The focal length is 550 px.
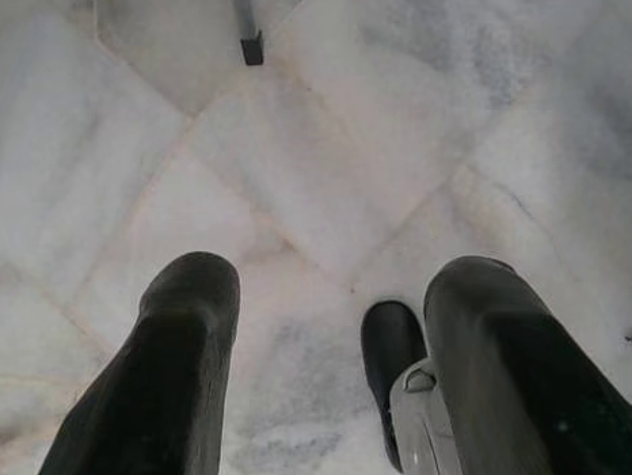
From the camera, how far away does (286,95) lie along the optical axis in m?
0.66

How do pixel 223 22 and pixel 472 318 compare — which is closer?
pixel 472 318

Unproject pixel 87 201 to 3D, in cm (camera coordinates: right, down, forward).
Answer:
(-28.5, -4.4, 67.2)

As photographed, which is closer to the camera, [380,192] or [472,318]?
[472,318]

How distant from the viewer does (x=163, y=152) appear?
0.67 meters

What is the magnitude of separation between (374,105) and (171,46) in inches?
10.21

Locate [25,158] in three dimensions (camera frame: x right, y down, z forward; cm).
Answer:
(-37.0, -10.0, 68.4)

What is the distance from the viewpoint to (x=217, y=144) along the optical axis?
66.2cm

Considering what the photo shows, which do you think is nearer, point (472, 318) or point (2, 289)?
point (472, 318)

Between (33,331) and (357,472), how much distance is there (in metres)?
0.43

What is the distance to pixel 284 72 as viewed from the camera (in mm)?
662

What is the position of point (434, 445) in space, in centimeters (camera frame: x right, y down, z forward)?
(6.8, 12.0, 31.1)

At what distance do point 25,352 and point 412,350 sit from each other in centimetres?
47.6

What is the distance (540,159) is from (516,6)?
179 mm

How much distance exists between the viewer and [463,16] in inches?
25.61

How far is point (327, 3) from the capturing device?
2.175ft

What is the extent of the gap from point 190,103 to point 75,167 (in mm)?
166

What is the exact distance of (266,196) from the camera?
65.2 centimetres

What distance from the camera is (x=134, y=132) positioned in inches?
26.49

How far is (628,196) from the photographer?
0.62 meters

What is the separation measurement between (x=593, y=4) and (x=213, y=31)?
0.44 metres
